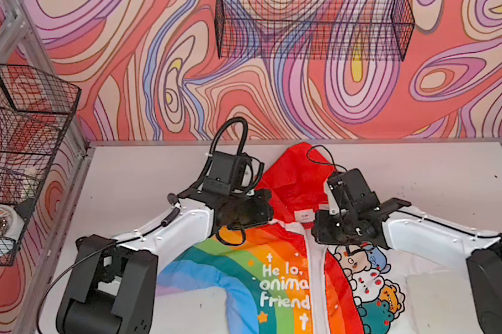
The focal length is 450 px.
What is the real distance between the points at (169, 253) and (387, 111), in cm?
79.7
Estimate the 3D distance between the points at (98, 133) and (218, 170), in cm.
61.6
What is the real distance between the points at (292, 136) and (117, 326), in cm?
83.9
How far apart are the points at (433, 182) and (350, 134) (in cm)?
26.1
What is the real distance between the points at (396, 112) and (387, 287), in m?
0.50
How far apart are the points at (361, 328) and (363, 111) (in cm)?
57.2
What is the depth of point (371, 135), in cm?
125.4
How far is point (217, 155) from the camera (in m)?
0.77
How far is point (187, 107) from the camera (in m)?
1.18
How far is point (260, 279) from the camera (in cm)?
96.4
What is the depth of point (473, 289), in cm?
54.9
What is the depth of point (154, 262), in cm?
51.6
